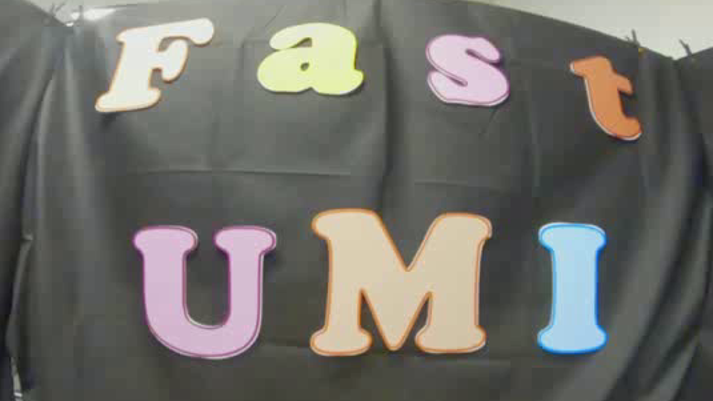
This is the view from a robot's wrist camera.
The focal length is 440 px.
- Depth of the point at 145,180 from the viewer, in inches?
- about 34.7 in
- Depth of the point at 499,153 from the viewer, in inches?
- about 36.2 in
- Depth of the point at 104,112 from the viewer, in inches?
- about 36.7 in
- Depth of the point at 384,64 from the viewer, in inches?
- about 38.1 in
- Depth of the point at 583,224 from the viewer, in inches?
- about 34.8 in
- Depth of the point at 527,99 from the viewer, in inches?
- about 37.8 in
